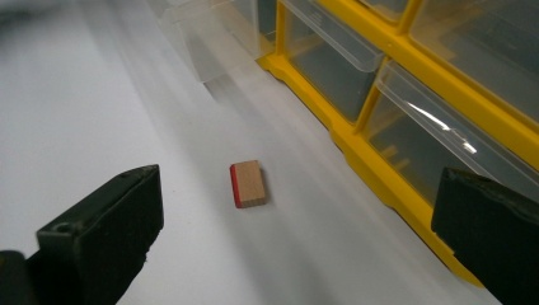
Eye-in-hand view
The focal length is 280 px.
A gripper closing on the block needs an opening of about 2.6 centimeters.
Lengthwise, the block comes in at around 3.8 centimeters.
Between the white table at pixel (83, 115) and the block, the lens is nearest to the block.
